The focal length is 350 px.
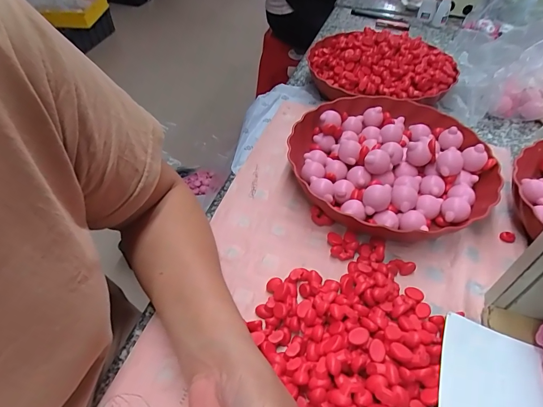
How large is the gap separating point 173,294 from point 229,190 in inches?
7.07

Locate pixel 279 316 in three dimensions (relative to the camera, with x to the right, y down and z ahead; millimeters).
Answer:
(7, 101, 317)

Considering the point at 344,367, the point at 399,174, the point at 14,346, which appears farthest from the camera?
the point at 399,174

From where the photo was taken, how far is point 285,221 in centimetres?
41.3

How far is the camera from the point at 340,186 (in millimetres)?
416

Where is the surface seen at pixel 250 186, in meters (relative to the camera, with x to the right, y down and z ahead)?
(-0.027, -0.021, 0.448)

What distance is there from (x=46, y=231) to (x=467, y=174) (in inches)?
16.73

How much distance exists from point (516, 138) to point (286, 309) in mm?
452

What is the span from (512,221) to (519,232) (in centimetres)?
1.8

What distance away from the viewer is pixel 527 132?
0.532m

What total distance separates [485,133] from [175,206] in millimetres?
472

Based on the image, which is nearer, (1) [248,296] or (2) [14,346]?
(2) [14,346]

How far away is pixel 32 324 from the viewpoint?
201 millimetres

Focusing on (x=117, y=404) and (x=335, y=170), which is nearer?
(x=117, y=404)

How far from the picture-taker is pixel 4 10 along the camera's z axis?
0.582 ft

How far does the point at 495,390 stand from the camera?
275 mm

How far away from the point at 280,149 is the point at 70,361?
35.9 cm

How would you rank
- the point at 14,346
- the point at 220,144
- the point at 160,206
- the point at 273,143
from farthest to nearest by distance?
the point at 220,144, the point at 273,143, the point at 160,206, the point at 14,346

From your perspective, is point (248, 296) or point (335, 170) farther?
point (335, 170)

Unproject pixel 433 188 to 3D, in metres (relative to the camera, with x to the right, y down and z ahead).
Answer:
(0.188, -0.018, 0.408)

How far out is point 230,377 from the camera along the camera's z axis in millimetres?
228

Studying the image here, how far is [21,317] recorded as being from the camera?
19.6 cm

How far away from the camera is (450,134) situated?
457 millimetres
